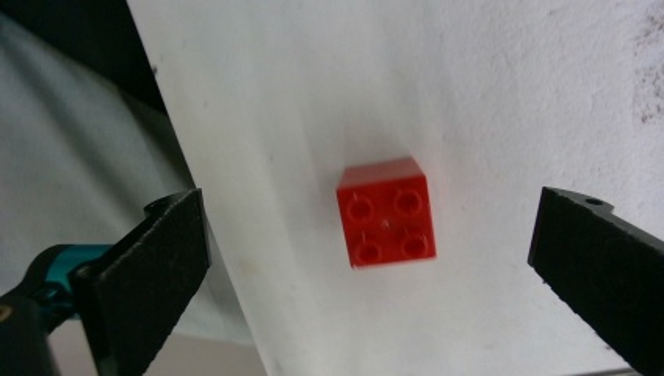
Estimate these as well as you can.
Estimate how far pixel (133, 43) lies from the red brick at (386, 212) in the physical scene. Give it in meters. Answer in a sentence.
Measured in 3D, the distance from the red brick at (386, 212) to pixel (133, 43) is 0.23 m.
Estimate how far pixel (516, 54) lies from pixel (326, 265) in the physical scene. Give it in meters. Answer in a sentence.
Measured in 3D, the distance from pixel (326, 265) to pixel (516, 54) is 0.12 m.
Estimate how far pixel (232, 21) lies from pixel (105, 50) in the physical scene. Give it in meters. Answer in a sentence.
Measured in 3D, the distance from pixel (105, 50) to pixel (232, 21) is 0.16 m.
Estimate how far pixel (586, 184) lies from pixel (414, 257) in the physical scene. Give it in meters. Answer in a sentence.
Measured in 3D, the distance from pixel (414, 257) to pixel (586, 184) is 0.09 m.
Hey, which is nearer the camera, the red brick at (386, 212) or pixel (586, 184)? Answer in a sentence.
In this photo, of the red brick at (386, 212) and pixel (586, 184), the one closer to the camera is the red brick at (386, 212).
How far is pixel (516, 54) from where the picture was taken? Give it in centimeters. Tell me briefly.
Pixel (516, 54) has a depth from the camera of 14 cm.
